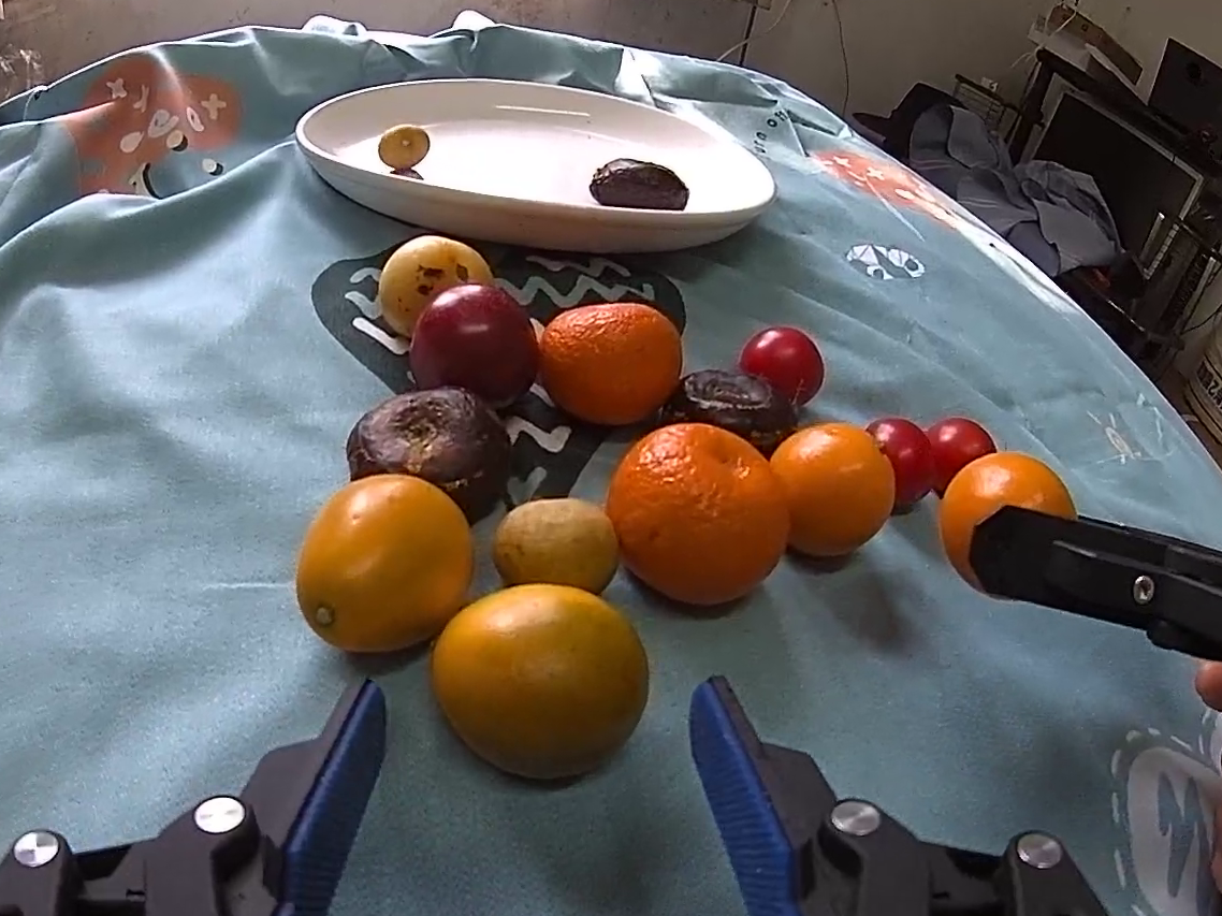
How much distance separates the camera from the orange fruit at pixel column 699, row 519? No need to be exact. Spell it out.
Fourteen centimetres.

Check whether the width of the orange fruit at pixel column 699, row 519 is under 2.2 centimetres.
No.

